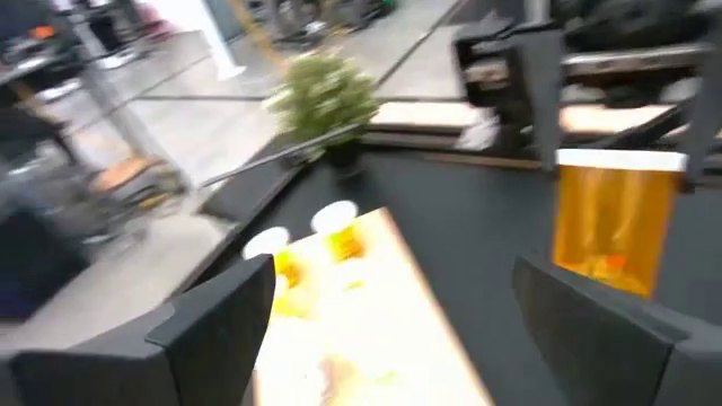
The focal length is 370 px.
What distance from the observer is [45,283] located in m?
2.111

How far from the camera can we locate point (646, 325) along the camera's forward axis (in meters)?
0.063

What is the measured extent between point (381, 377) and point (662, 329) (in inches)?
12.52

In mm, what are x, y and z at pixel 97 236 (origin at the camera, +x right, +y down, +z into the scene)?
(-1761, 195, 2392)

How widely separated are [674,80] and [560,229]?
0.354 ft

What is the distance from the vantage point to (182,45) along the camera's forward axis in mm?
5428

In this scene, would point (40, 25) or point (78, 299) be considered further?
point (40, 25)

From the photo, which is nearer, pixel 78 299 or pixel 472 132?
pixel 472 132

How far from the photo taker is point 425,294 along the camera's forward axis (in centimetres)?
39.8

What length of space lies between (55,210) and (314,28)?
350.5cm

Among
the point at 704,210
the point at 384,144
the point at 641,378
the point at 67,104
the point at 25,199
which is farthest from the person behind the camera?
the point at 67,104

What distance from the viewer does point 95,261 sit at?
7.413 ft

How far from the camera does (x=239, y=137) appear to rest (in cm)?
309.9

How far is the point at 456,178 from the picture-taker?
609 mm

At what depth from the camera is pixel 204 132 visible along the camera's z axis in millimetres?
3355

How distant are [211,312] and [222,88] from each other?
450.4 centimetres

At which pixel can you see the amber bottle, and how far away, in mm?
[615,220], 149 mm

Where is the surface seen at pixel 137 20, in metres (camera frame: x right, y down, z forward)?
(-2.878, -2.359, 4.584)
